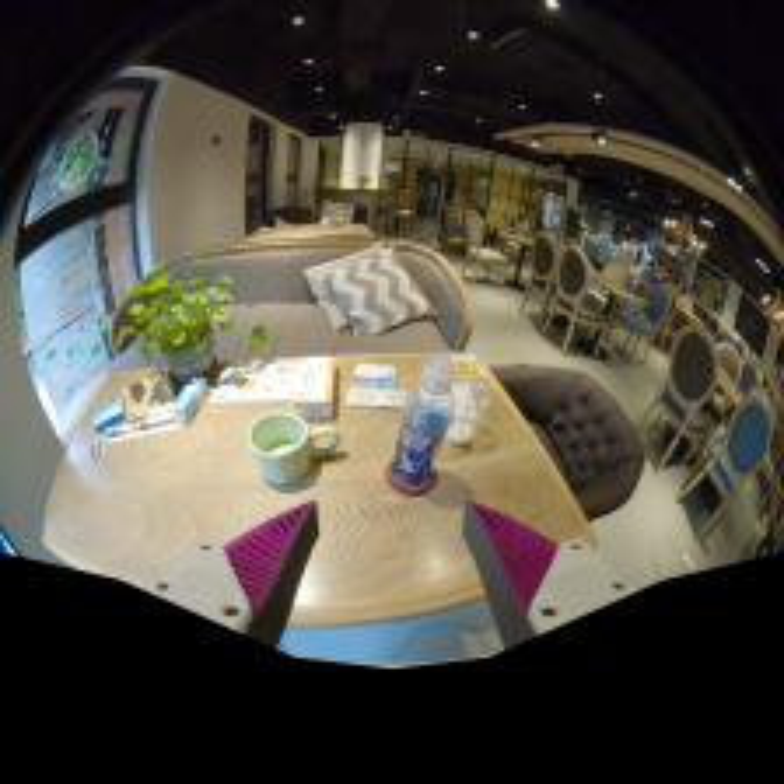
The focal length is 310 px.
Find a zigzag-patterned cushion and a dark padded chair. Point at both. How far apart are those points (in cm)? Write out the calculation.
Zigzag-patterned cushion: at (365, 288), depth ≈ 136.7 cm
Dark padded chair: at (579, 428), depth ≈ 89.9 cm
Offset in the image plane ≈ 97.3 cm
Depth offset = 136.7 − 89.9 = 46.8 cm
Total distance = √(offset in the image plane² + depth offset²) = √(97.3² + 46.8²) = 108.0 cm
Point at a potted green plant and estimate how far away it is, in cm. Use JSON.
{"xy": [173, 323], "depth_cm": 52.4}
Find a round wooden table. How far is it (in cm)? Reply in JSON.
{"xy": [369, 526], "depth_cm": 43.3}
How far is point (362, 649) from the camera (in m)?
0.35
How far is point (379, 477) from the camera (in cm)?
50.9
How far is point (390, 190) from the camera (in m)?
4.19
